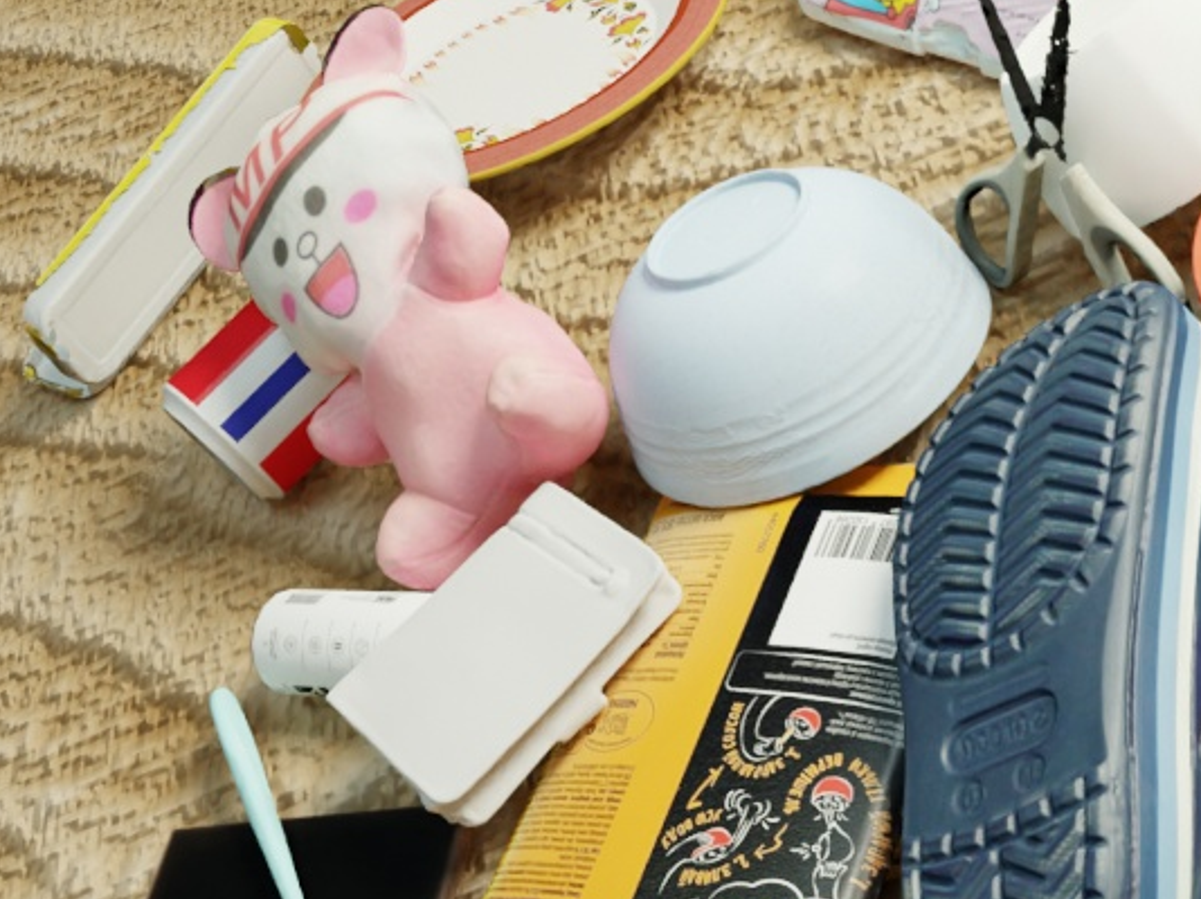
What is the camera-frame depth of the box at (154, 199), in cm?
103.9
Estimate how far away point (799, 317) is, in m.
0.737
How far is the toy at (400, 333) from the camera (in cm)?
81.7
